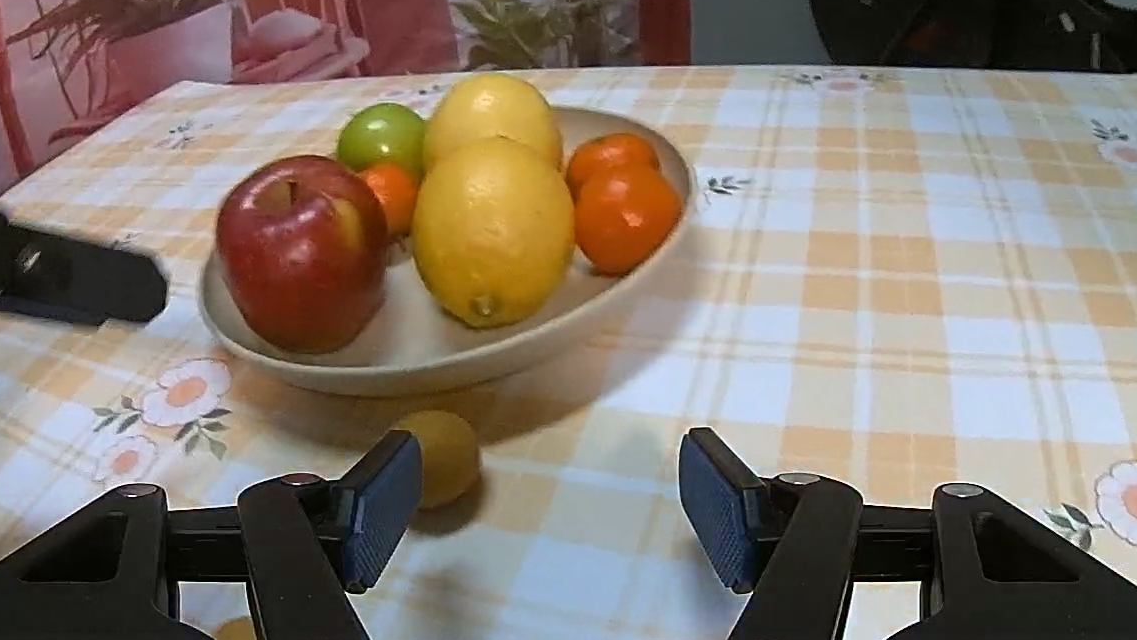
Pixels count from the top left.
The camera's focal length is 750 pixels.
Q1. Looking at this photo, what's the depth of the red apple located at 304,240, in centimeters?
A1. 22.3

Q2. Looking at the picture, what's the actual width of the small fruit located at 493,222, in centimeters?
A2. 5.0

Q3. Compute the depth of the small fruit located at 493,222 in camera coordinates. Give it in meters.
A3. 0.222

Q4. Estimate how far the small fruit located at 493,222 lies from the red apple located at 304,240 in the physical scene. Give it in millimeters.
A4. 59

